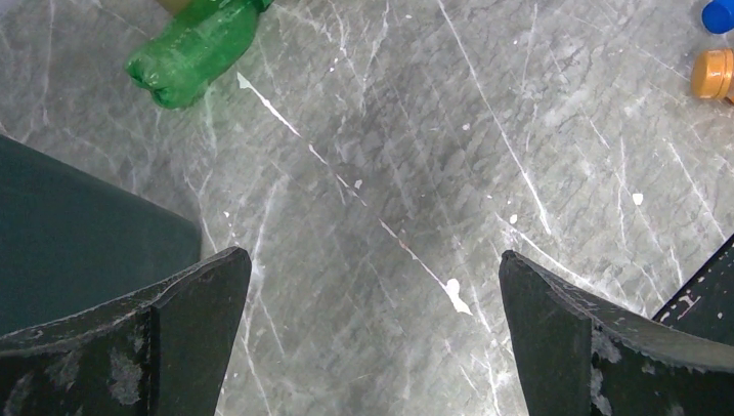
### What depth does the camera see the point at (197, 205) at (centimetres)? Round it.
Close to 43 centimetres.

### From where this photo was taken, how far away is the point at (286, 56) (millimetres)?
The depth is 451 millimetres.

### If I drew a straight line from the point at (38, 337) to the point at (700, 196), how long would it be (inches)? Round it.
I get 17 inches.

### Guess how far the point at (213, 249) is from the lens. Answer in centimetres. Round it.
That's 42 centimetres.

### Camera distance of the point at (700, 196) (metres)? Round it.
About 0.36 metres.

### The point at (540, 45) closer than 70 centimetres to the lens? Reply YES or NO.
YES.

